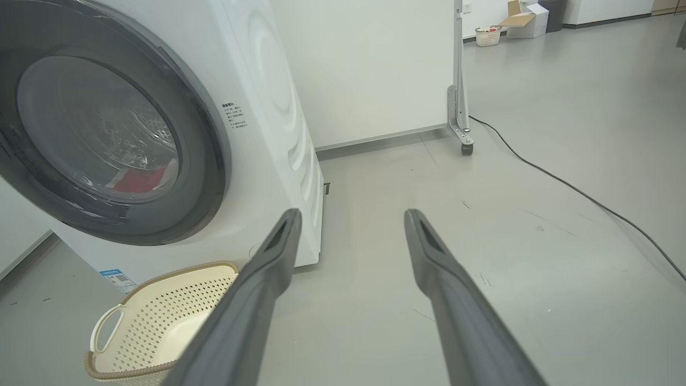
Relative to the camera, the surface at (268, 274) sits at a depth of 7.8 centimeters.
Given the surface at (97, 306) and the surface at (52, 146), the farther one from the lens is the surface at (97, 306).
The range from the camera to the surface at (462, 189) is 83.2 centimeters.
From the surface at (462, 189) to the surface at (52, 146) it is 99.4 centimeters.
